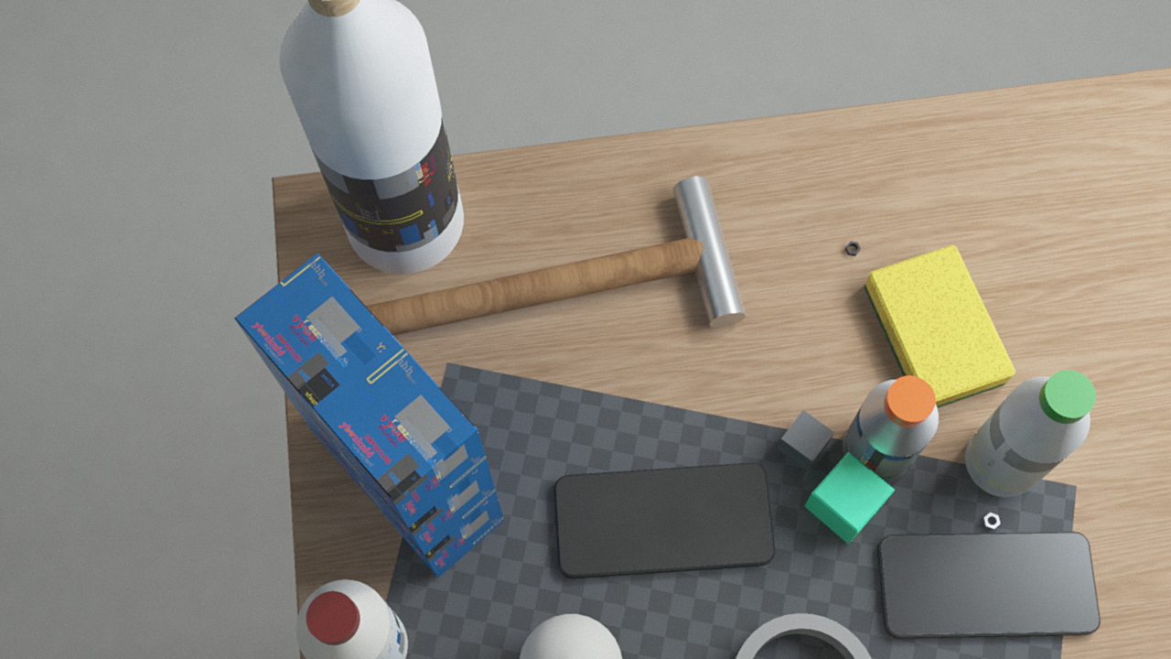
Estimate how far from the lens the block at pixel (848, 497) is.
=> 0.937 m
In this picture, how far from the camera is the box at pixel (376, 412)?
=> 0.769 m
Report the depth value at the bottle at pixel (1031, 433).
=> 0.870 m
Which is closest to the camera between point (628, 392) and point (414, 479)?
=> point (414, 479)
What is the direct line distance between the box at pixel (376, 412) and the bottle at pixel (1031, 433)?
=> 0.402 m
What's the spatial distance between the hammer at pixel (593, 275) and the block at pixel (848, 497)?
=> 0.238 m
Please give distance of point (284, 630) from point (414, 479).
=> 1.206 m
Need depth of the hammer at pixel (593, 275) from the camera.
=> 1.011 m
